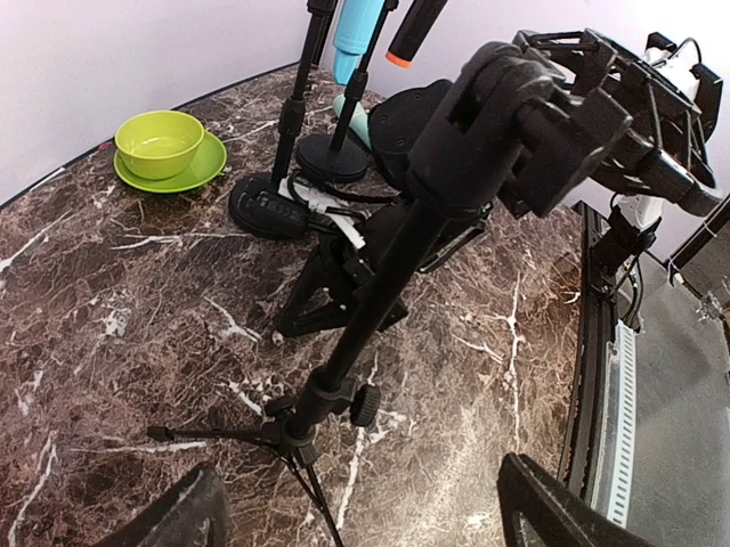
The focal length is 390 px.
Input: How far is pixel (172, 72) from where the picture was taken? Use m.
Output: 0.526
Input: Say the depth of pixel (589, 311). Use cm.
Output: 53.2
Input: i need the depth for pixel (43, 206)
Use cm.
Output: 36.2
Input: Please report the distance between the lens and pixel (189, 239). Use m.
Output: 0.402
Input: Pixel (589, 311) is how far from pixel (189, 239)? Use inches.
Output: 22.3
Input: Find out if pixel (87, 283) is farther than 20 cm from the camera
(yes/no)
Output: yes
